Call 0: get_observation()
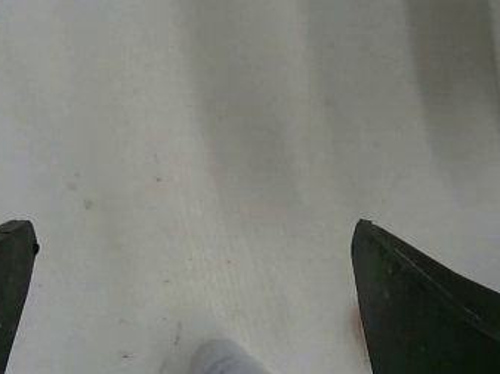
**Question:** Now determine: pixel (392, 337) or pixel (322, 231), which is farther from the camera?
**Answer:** Probably pixel (322, 231).

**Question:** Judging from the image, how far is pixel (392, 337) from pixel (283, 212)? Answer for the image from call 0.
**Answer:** Around 0.278 m.

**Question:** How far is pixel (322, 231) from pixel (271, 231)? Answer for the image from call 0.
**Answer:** 0.037 m or so.

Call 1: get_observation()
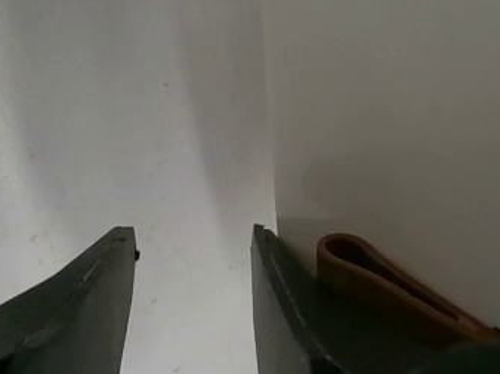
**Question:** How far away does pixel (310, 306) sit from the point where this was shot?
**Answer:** It's roughly 0.092 m from the lens.

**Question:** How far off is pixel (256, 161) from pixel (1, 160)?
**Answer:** Close to 0.131 m.

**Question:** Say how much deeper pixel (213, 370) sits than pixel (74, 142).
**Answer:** I'd say 0.100 m.

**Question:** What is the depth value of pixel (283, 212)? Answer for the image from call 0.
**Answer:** Approximately 0.400 m.

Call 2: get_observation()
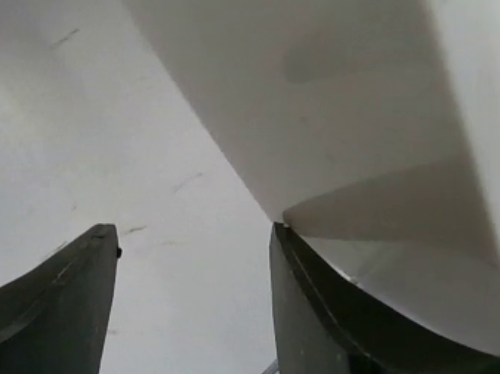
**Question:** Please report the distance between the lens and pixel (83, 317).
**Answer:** Looks like 0.114 m.

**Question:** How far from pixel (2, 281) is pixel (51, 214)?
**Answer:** Approximately 0.039 m.

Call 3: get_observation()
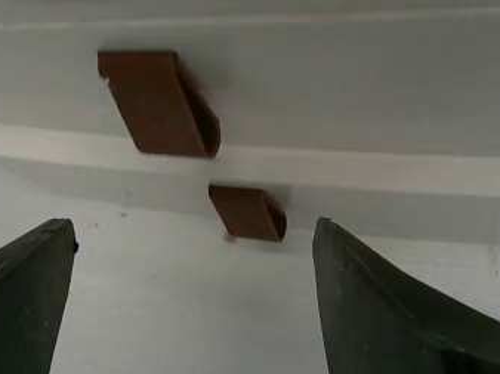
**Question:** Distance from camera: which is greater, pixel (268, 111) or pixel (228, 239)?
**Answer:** Pixel (228, 239) is further.

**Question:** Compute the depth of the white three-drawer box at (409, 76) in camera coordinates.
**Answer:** Around 0.119 m.

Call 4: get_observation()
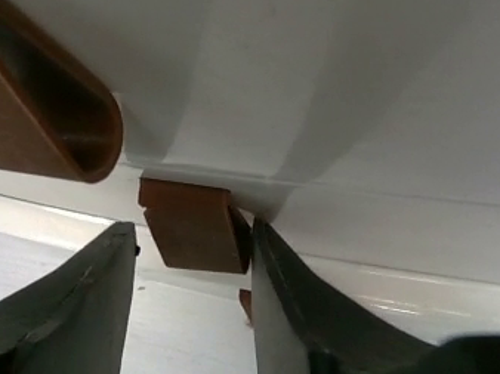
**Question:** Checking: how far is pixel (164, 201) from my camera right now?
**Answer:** Roughly 0.126 m.

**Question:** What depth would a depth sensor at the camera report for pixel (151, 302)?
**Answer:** Approximately 0.261 m.

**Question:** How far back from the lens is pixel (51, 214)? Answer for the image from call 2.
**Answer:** Maybe 0.274 m.

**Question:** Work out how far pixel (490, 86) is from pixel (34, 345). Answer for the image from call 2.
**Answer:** Just about 0.074 m.

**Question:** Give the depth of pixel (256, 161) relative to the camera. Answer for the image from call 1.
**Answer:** I'd estimate 0.311 m.

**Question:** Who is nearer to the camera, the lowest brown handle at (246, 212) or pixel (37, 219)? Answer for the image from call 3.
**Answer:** The lowest brown handle at (246, 212) sits closer.

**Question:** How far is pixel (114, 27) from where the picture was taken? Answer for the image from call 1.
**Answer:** It's about 0.242 m away.

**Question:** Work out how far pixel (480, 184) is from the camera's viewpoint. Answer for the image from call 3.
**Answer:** About 0.153 m.

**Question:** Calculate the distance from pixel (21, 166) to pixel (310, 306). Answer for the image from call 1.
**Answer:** Roughly 0.186 m in a straight line.

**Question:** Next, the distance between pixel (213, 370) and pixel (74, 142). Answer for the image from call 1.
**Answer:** I get 0.173 m.

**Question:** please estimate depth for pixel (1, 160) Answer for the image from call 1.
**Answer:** 0.236 m.

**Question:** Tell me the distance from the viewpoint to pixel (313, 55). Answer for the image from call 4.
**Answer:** It's 0.070 m away.

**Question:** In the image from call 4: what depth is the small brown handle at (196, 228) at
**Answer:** Around 0.134 m.

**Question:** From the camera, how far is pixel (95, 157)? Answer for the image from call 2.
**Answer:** That's 0.279 m.

